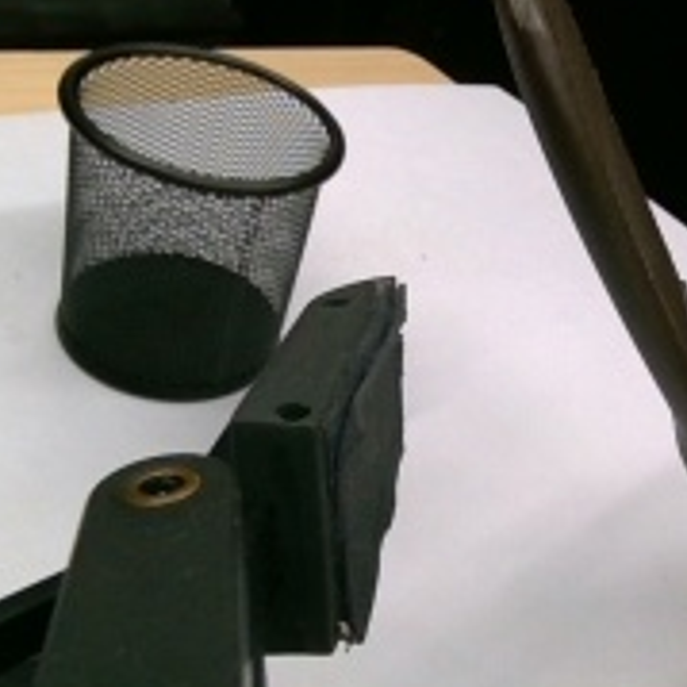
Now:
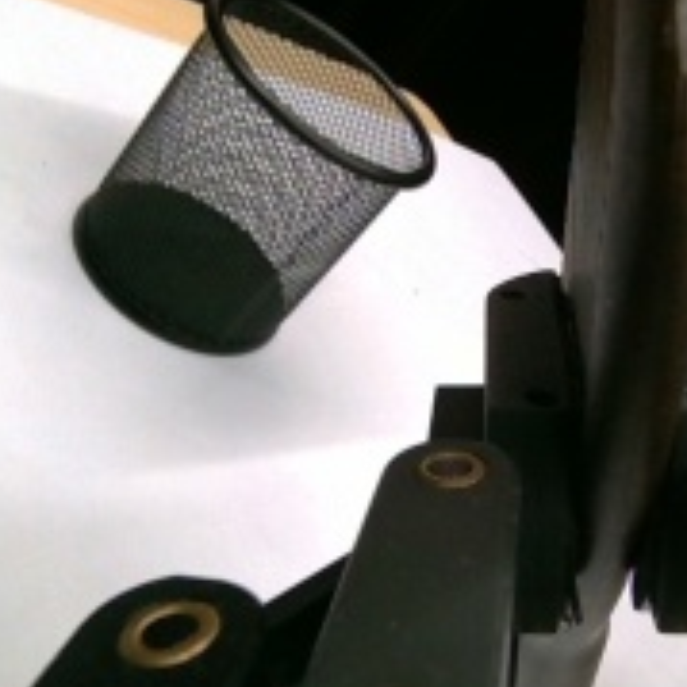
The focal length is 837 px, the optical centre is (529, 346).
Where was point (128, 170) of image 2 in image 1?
[78, 258]
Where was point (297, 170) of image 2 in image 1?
[205, 211]
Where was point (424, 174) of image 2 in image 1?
[331, 165]
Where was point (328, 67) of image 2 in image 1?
[221, 89]
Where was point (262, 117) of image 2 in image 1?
[144, 178]
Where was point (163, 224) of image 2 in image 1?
[113, 302]
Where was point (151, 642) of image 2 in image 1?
on the gripper
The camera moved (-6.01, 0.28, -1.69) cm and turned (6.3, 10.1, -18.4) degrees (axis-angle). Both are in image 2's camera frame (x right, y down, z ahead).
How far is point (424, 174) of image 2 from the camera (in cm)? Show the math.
Same point in image 1: (331, 165)
Lens distortion: small
Without the rotation = (331, 165) rotated by (-6.3, -10.1, 18.4) degrees = (232, 173)
Parallax in x = 232 - 424 = -192 px
Pixels from centre = 232 - 529 = -297 px
Depth = (focal length * move right - pixels from centre * move ahead) / parallax = (837 * (-6.01) - (-297) * (-1.69)) / (-192) = (-5030.37 - 501.93) / (-192) = -5532.3 / (-192) = 28.8 cm
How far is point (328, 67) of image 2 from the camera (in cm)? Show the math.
Same point in image 1: (221, 89)
Lens distortion: small
Without the rotation = (221, 89) rotated by (-6.3, -10.1, 18.4) degrees = (147, 60)
Parallax in x = 147 - 328 = -181 px
Pixels from centre = 147 - 529 = -382 px
Depth = (focal length * move right - pixels from centre * move ahead) / parallax = (837 * (-6.01) - (-382) * (-1.69)) / (-181) = (-5030.37 - 645.58) / (-181) = -5675.95 / (-181) = 31.4 cm
